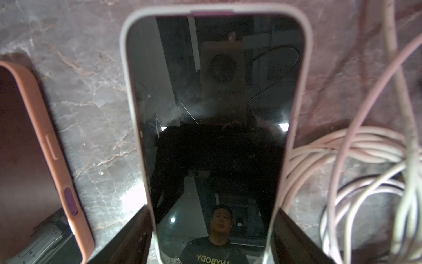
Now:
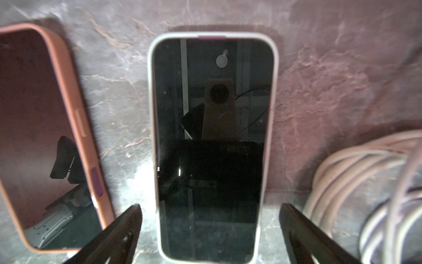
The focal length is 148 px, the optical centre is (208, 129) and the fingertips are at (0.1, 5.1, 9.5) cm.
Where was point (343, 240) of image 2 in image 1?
[306, 231]
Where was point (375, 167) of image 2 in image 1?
[317, 164]
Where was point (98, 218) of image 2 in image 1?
[75, 237]
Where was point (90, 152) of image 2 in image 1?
[62, 173]
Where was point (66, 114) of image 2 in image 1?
[37, 140]
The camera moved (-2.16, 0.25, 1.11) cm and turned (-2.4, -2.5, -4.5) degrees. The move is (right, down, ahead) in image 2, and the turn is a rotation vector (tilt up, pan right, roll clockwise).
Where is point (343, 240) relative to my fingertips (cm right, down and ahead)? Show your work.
Same point in image 1: (306, 231)
Lens distortion: small
With the camera's turn undone = (306, 231) rotated by (2.4, 2.5, 4.5) degrees = (304, 232)
Shift in x = 304 - 343 = -39 px
Pixels from centre = 304 - 208 = 96 px
Depth = (focal length * move right - pixels from centre * move ahead) / shift = (148 * (-2.16) - 96 * 1.11) / (-39) = (-319.68 - 106.56) / (-39) = -426.24 / (-39) = 10.9 cm
Right of the camera ~ 10.0 cm
Down from the camera ~ 7.6 cm
From the fingertips = (right, down, depth) - fingertips = (10.0, 7.6, 10.9) - (0.1, 5.1, 9.5) = (9.9, 2.5, 1.4) cm
Would closing now pinch that exact spot? no
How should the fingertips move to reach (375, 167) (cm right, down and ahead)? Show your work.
Same point in image 1: (317, 164)
Lens distortion: small
With the camera's turn undone = (317, 164) rotated by (2.4, 2.5, 4.5) degrees = (323, 167)
Shift in x = 323 - 375 = -52 px
Pixels from centre = 323 - 208 = 115 px
Depth = (focal length * move right - pixels from centre * move ahead) / shift = (148 * (-2.16) - 115 * 1.11) / (-52) = (-319.68 - 127.65) / (-52) = -447.33 / (-52) = 8.6 cm
Right of the camera = (x - centre x) * depth / focal length = (375 - 208) * 8.6 / 148 = 9.7 cm
Down from the camera = (y - centre y) * depth / focal length = (167 - 129) * 8.6 / 148 = 2.2 cm
From the fingertips = (right, down, depth) - fingertips = (9.7, 2.2, 8.6) - (0.1, 5.1, 9.5) = (9.6, -2.9, -0.9) cm
Would closing now pinch that exact spot? no
